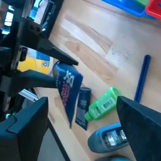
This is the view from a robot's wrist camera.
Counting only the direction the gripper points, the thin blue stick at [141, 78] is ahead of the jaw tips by 15.4 cm.
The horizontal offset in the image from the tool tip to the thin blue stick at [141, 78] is 11.7 cm right.
